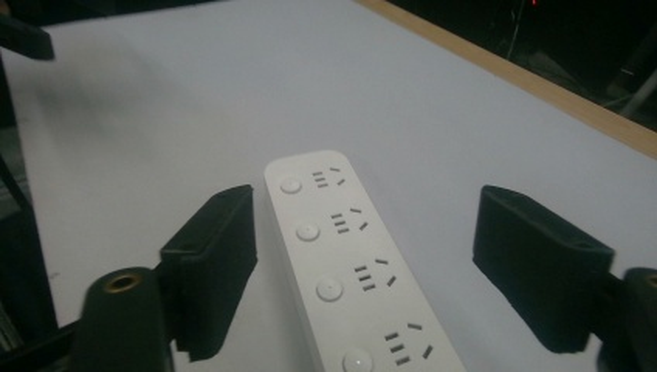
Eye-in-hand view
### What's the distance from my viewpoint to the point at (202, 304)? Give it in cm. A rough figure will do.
Approximately 7 centimetres

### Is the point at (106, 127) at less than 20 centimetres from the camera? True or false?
False

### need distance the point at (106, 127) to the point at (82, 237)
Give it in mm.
Approximately 131 millimetres

